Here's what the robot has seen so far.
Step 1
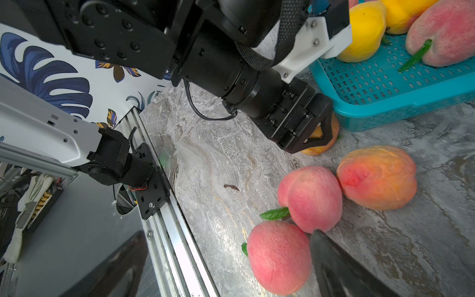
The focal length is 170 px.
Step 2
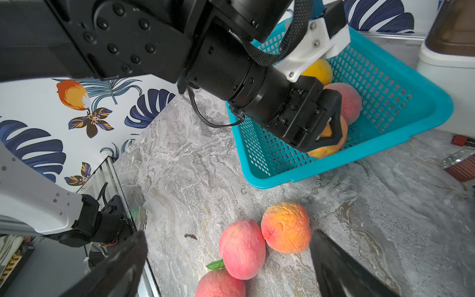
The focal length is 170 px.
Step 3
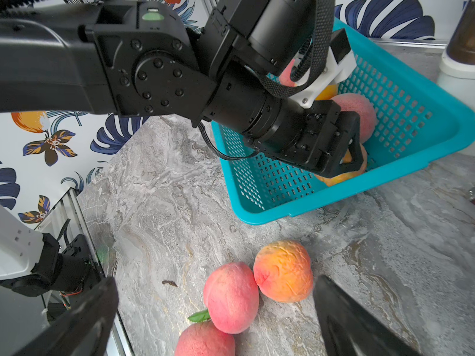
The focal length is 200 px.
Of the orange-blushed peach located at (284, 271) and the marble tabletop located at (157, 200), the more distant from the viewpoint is the marble tabletop.
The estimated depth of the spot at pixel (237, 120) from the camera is 19.4 cm.
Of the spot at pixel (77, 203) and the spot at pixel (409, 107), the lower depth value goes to the spot at pixel (409, 107).
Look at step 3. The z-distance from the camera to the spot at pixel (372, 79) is 30.3 cm.
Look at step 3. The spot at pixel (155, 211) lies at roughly 43.5 cm from the camera.
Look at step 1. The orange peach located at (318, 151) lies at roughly 25.6 cm from the camera.
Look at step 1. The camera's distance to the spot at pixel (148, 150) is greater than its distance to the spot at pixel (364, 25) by 19.7 cm.
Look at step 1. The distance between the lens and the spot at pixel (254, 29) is 12.1 cm.
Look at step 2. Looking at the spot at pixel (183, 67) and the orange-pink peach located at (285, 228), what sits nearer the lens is the spot at pixel (183, 67).
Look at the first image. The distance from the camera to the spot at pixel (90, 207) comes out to 45.6 cm.
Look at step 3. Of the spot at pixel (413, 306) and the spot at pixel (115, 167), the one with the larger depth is the spot at pixel (115, 167).
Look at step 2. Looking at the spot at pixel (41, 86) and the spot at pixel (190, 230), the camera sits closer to the spot at pixel (190, 230).
